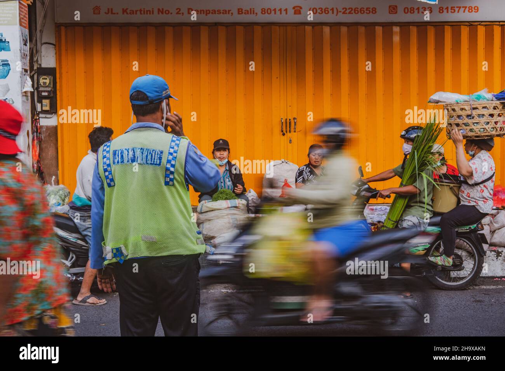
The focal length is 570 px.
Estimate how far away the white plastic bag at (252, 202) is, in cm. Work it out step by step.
Edges: (249, 189), (254, 212)
True size ~ 32.5 cm
Size in pixels = sqrt((254 - 249)**2 + (212 - 189)**2) = 24 px
Distance = focal length * true size / size in pixels = 570 * 32.5 / 24 = 771.9 cm
